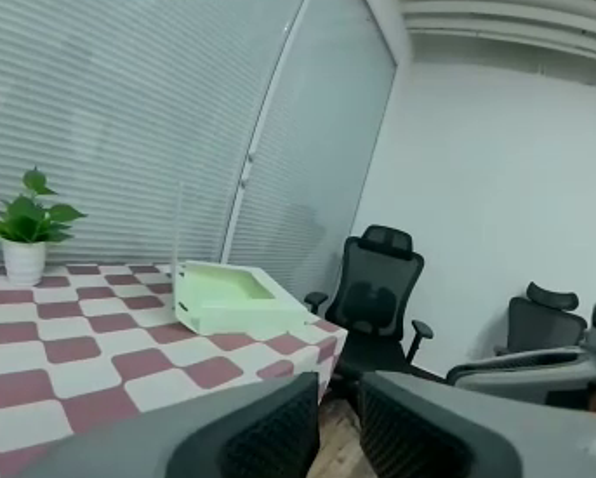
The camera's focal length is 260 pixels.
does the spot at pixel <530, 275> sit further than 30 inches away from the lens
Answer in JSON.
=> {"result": true}
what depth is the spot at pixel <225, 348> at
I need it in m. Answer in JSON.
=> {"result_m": 0.463}
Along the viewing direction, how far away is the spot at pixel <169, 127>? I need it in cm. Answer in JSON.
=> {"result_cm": 77.3}
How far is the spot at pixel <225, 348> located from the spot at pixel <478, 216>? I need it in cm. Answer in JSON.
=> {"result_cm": 183.0}
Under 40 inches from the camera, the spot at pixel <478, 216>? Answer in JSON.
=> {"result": false}
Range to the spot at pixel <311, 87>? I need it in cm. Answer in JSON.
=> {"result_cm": 118.4}
